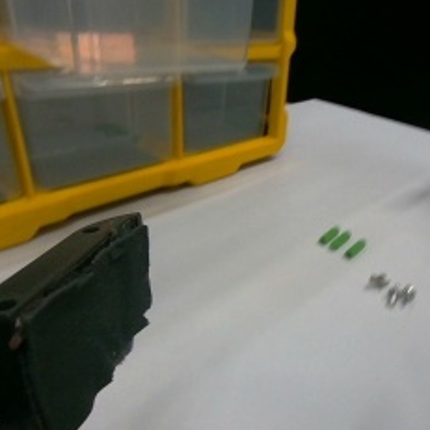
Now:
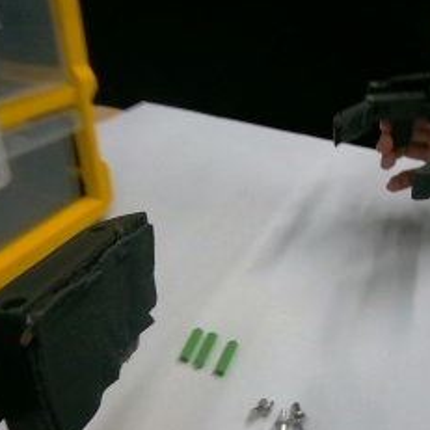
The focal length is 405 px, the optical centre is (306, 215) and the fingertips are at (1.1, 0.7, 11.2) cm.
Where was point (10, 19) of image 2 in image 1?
out of view
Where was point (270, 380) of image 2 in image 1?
[389, 270]
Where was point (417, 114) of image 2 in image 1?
out of view
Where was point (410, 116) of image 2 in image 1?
out of view
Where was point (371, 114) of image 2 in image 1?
out of view
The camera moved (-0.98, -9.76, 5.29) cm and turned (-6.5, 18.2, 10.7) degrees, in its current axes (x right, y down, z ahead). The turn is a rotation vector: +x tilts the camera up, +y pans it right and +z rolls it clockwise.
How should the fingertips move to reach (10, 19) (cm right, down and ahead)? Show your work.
In image 1: out of view, so can't triangulate
Estimated depth ≈ 23.9 cm
Right of the camera ≈ -17.7 cm
Down from the camera ≈ -11.7 cm
Offset = (right, down, depth) − fingertips = (-17.7, -11.7, 23.9) − (1.1, 0.7, 11.2) = (-18.8, -12.4, 12.7) cm
If I closed now, would that point be between the fingertips? no
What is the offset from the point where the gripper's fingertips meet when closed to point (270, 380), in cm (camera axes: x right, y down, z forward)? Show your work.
In image 1: (389, 270)
Lens distortion: small
With the camera's turn undone = (389, 270) rotated by (6.5, -18.2, -10.7) degrees = (264, 219)
Disparity in y = 219 − 380 = -161 px
Pixels from centre = 219 − 215 = 4 px
Depth = (focal length × move down − pixels from centre × move ahead) ÷ disparity = (405 × (-9.76) − 4 × 5.29) ÷ (-161) = (-3952.8 − 21.16) ÷ (-161) = -3973.96 ÷ (-161) = 24.7 cm
Right of the camera = (x − centre x) × depth ÷ focal length = (270 − 306) × 24.7 ÷ 405 = -2.2 cm
Down from the camera = (y − centre y) × depth ÷ focal length = (380 − 215) × 24.7 ÷ 405 = 10.1 cm
Offset = (right, down, depth) − fingertips = (-2.2, 10.1, 24.7) − (1.1, 0.7, 11.2) = (-3.3, 9.4, 13.5) cm
If I closed now, would that point be between the fingertips? no
